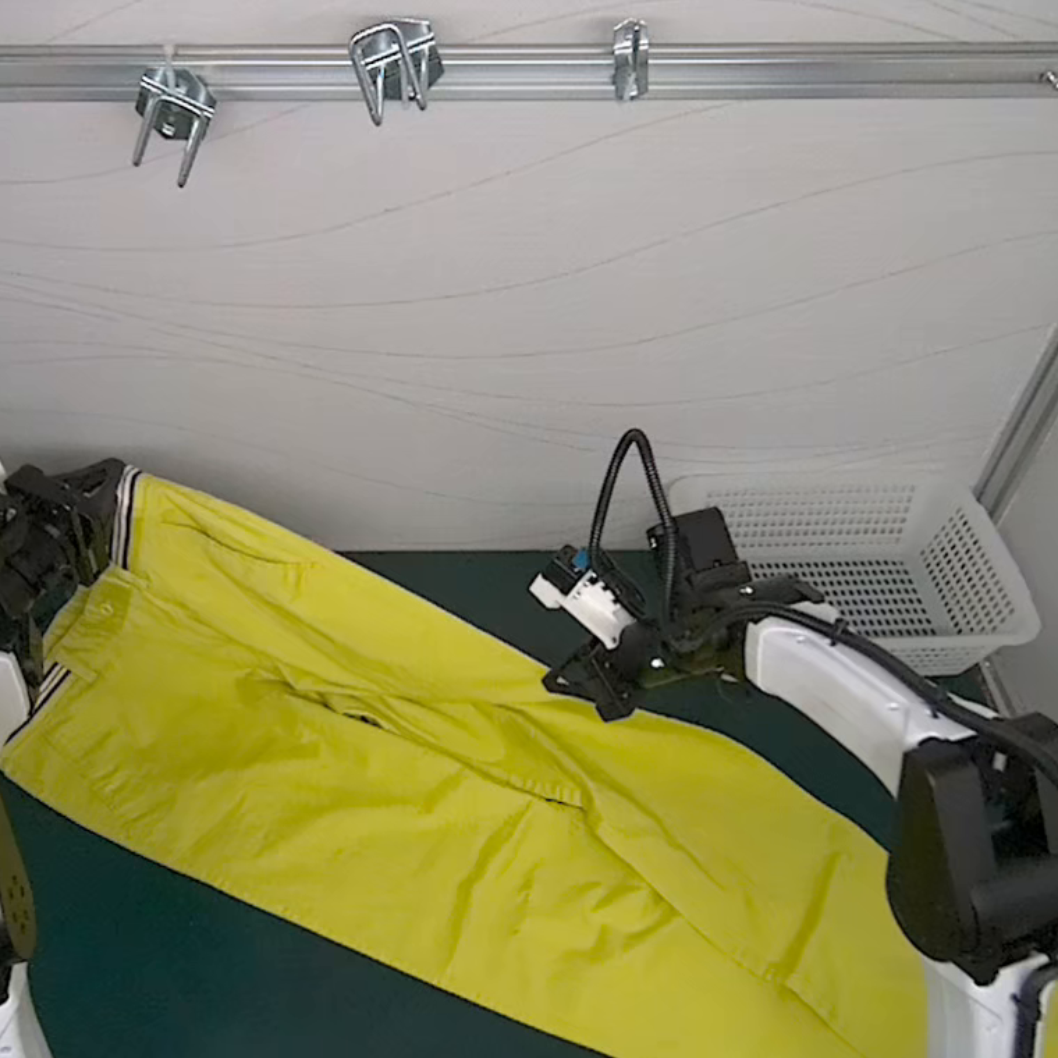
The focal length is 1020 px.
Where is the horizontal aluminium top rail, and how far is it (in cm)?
(1054, 60), 79.6 cm
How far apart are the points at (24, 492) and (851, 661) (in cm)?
63.3
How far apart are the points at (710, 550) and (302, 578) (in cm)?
35.8
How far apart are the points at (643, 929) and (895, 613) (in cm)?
51.1
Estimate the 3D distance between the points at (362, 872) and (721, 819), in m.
0.359
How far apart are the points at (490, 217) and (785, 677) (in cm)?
51.4
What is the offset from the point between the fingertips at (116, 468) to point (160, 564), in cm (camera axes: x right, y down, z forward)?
3.2, 8.3, 2.8
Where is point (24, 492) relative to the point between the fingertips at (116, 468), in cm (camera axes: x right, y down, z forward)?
-4.4, 3.6, -9.3
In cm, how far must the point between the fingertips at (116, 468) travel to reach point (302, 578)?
19.2
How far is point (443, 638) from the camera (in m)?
0.949
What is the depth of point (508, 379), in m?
1.085
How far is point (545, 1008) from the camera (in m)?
0.905
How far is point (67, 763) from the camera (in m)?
1.041
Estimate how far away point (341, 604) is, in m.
0.936
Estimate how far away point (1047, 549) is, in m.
1.109
